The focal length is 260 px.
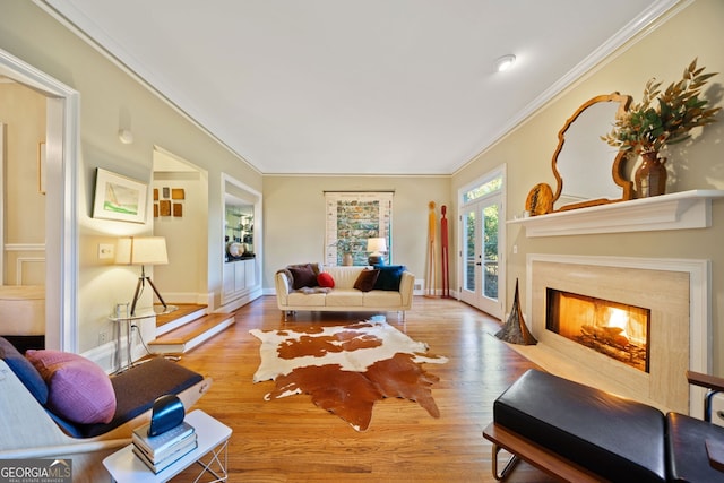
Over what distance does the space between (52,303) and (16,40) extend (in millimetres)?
1753

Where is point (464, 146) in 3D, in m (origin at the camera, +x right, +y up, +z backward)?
(1.73, 1.60, -4.34)

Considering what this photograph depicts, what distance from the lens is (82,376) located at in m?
1.07

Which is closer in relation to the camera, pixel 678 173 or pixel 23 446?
pixel 23 446

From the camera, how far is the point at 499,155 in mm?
3881

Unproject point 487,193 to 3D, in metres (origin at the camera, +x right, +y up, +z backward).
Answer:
(2.11, 0.80, -4.34)

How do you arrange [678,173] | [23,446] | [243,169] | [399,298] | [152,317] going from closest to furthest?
[23,446] → [678,173] → [152,317] → [399,298] → [243,169]

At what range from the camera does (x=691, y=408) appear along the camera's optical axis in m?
1.63

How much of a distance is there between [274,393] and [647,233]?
305 cm

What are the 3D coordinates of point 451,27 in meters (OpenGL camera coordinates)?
(0.69, 1.65, -1.98)

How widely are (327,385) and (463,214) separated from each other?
435 cm

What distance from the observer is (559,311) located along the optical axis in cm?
277

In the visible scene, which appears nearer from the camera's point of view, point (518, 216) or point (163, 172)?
point (518, 216)

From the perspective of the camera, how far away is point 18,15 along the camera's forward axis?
1.64m

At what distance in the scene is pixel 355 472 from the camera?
1.35 meters

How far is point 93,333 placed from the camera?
2.12m

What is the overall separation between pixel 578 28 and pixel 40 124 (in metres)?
4.94

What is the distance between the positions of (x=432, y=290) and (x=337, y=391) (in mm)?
4168

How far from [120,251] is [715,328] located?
14.1 ft

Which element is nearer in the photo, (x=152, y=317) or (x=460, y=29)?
(x=460, y=29)

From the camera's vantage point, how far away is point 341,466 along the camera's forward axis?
1.38m

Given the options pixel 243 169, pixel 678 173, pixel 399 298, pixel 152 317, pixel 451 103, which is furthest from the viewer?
pixel 243 169

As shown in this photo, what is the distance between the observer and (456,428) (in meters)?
1.67
